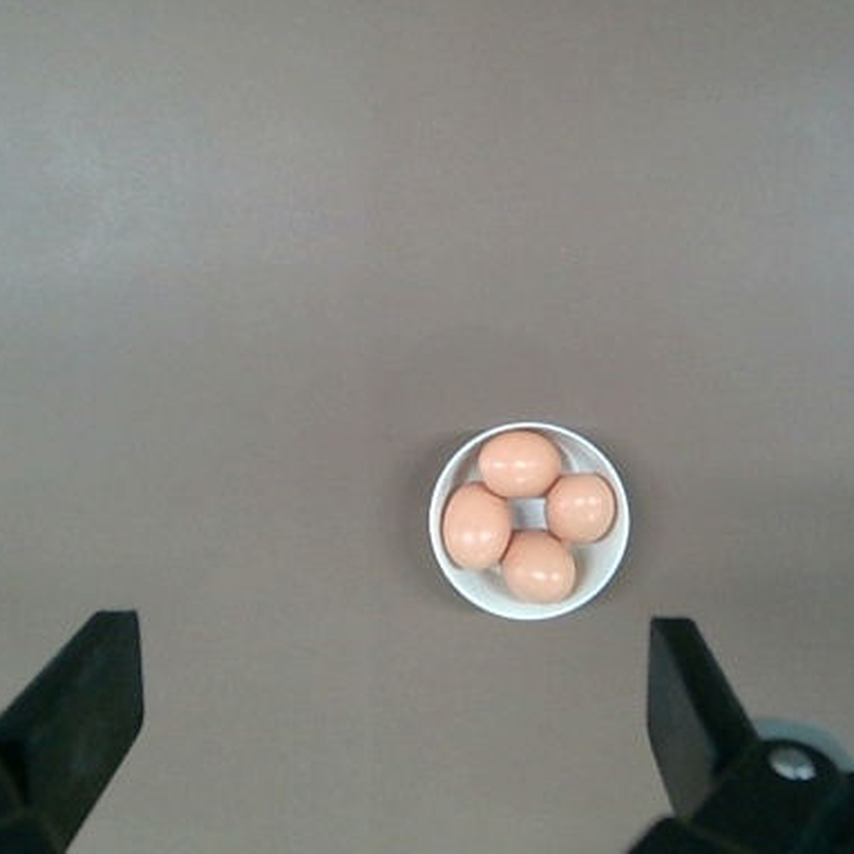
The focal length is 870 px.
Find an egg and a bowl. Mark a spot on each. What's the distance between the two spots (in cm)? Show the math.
Egg: at (522, 461), depth ≈ 52.0 cm
Bowl: at (600, 557), depth ≈ 52.9 cm
Difference in the image plane ≈ 7.8 cm
Depth difference = 52.9 - 52.0 = 0.9 cm
Total distance = √(difference in the image plane² + depth difference²) = √(7.8² + 0.9²) = 7.9 cm
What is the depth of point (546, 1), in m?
0.560
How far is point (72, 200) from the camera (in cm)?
56.9
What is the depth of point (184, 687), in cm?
57.5
